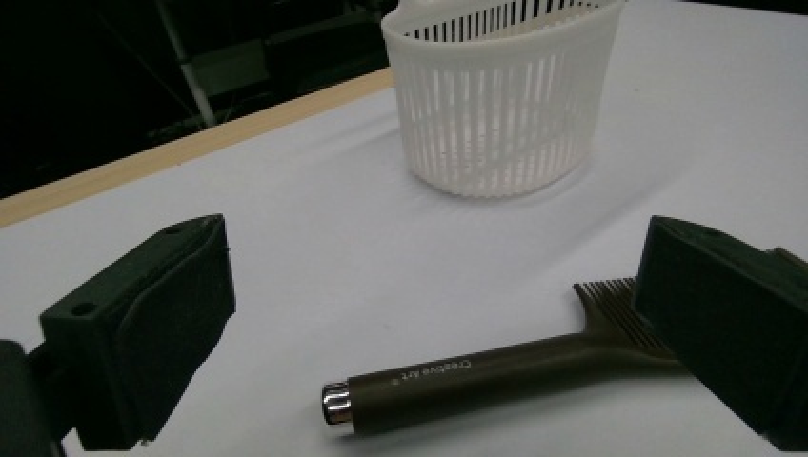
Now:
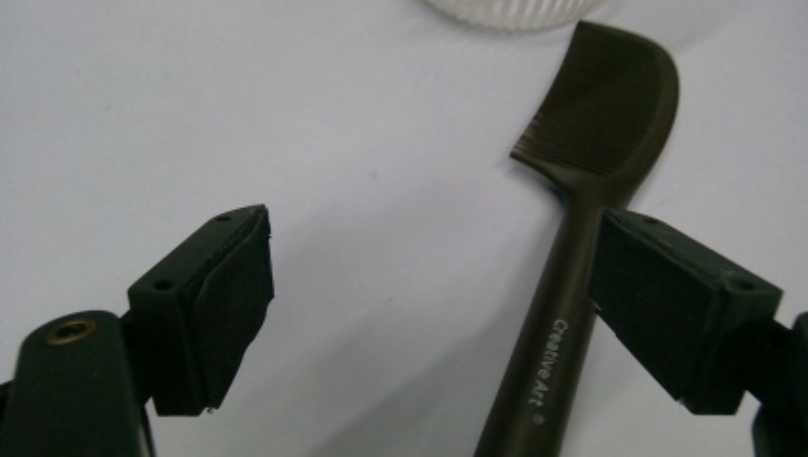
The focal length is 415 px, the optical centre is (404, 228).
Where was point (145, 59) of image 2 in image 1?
hidden
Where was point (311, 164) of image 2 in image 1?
[334, 323]
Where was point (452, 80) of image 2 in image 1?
[452, 242]
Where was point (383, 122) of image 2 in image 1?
[395, 283]
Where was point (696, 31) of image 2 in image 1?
[661, 178]
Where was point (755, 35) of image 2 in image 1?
[714, 176]
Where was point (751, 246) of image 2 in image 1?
hidden
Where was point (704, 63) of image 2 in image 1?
[672, 204]
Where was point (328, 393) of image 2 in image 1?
out of view
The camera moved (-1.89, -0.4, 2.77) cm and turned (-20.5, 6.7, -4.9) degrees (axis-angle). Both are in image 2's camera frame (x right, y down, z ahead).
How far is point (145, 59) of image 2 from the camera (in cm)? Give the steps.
In image 1: hidden, so can't triangulate
Depth ≈ 18.3 cm
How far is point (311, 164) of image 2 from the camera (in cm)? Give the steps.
In image 1: (334, 323)
Lens distortion: small
Corrected for the turn = (334, 323) rotated by (20.5, -6.7, 4.9) degrees = (282, 165)
Disparity in x = 282 − 311 = -29 px
Pixels from centre = 282 − 404 = -122 px
Depth = (focal length × move right − pixels from centre × move ahead) ÷ disparity = (415 × (-1.89) − (-122) × 2.77) ÷ (-29) = (-784.35 − (-337.94)) ÷ (-29) = -446.41 ÷ (-29) = 15.4 cm
